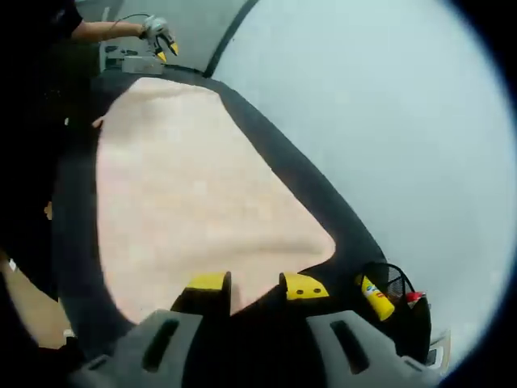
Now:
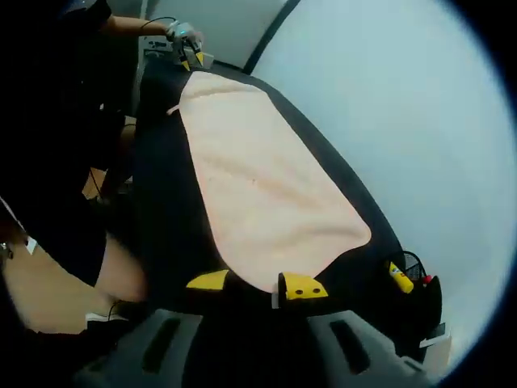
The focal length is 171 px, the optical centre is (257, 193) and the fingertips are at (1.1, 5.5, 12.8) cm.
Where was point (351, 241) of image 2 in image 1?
[309, 258]
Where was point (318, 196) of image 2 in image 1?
[271, 208]
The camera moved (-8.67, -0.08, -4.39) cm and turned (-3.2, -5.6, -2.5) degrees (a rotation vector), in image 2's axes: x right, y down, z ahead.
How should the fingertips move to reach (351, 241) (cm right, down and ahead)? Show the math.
Same point in image 1: (309, 258)
Lens distortion: too large to triangulate
Depth by eye: about 29.3 cm
Right of the camera: about 18.7 cm
Down from the camera: about 9.5 cm
Offset = (right, down, depth) - fingertips = (18.7, 9.5, 29.3) - (1.1, 5.5, 12.8) = (17.6, 4.0, 16.5) cm
Between the fingers? no
